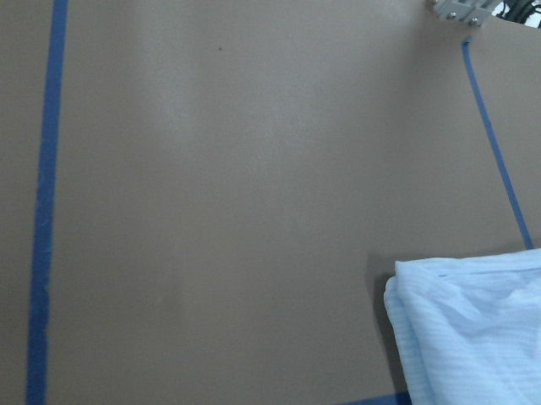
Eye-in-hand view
distance from camera to pixel (264, 319)?
(A) 11 inches
(B) 3 inches
(C) 2 inches
(D) 6 inches
Answer: (A) 11 inches
distance from camera to pixel (406, 84)?
(A) 17 inches
(B) 8 inches
Answer: (A) 17 inches
distance from camera to pixel (93, 21)?
(A) 13 inches
(B) 6 inches
Answer: (A) 13 inches
distance from camera to pixel (214, 207)?
(A) 8 inches
(B) 12 inches
Answer: (B) 12 inches
distance from camera to pixel (380, 209)?
(A) 25 inches
(B) 47 inches
(C) 14 inches
(D) 86 inches
Answer: (C) 14 inches
distance from camera to pixel (310, 163)?
(A) 56 inches
(B) 28 inches
(C) 115 inches
(D) 14 inches
Answer: (D) 14 inches
How far does pixel (399, 57) lie from the point of view of this shot?
(A) 32 inches
(B) 9 inches
(C) 59 inches
(D) 17 inches
Answer: (D) 17 inches
Distance between pixel (399, 57) and pixel (93, 21) please
(A) 6 inches
(B) 12 inches
Answer: (B) 12 inches
